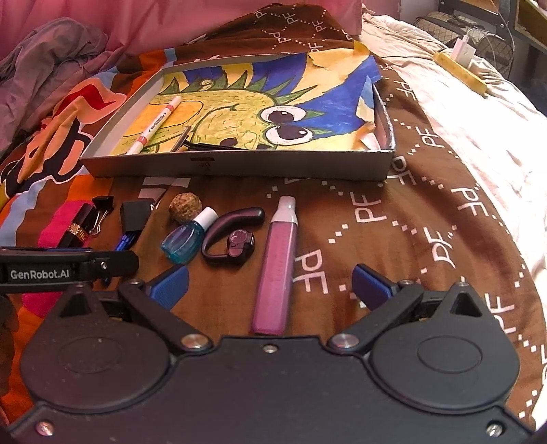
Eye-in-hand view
Tell me how far into the scene the spot at 87,129 sits, measured from the camera. Answer in a sentence.
=> Along the camera's viewing axis, the spot at 87,129 is 34.1 centimetres out.
What distance is the spot at 267,16 from the camera at? Answer in a sentence.
=> In camera coordinates, the spot at 267,16 has a depth of 46.2 centimetres.
Range to the spot at 181,271? Answer in a sentence.
=> From the viewpoint of this photo, the spot at 181,271 is 11.9 centimetres away.
Please report the distance between the lens and the spot at 199,402. Answer in a sentence.
=> The camera's distance to the spot at 199,402 comes out to 3.8 centimetres.
